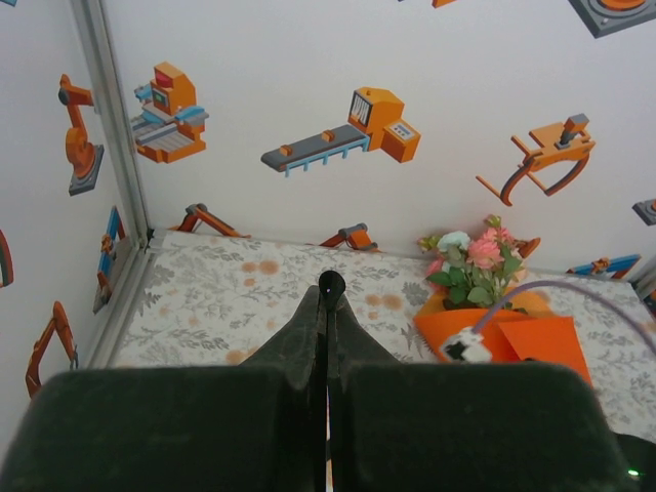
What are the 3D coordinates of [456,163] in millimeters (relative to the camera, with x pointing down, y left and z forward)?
(-161, -256, 773)

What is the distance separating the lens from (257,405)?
1.34 inches

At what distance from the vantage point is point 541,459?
0.095 feet

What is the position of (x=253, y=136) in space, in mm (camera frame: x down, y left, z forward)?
(-200, 128, 728)

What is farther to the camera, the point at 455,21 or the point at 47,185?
the point at 455,21

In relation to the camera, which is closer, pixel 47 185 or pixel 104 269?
pixel 47 185

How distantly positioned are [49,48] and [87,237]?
0.953 ft

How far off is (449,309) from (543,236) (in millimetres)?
312

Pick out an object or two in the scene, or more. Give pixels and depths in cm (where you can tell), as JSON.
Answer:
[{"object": "ribbon", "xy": [331, 282]}, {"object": "orange paper", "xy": [518, 333], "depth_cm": 70.3}]

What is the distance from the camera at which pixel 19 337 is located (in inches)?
20.28

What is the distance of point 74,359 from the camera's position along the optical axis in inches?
25.78

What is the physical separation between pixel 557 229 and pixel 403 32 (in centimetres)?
57.4

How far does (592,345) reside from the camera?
0.83 metres

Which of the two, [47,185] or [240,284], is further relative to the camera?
[240,284]

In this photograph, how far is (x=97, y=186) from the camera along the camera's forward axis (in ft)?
2.23

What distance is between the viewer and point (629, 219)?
87.2 cm

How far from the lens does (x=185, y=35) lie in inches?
23.63

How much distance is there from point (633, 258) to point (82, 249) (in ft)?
3.90
